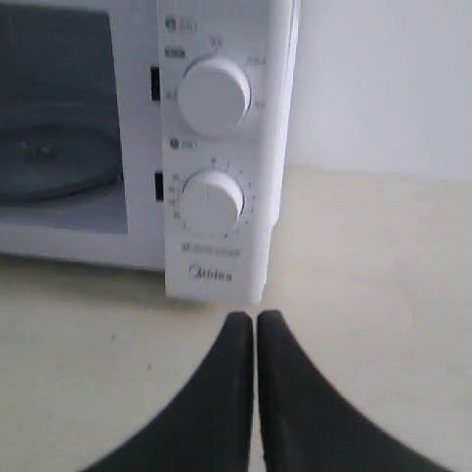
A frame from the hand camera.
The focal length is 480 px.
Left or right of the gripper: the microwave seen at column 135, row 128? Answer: For the microwave, it's left.
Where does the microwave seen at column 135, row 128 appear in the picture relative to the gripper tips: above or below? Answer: The microwave seen at column 135, row 128 appears above the gripper tips in the picture.
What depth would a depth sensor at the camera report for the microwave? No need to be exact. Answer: It's about 35 cm away.
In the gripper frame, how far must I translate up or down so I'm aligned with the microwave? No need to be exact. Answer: Moving 1 cm up aligns it.
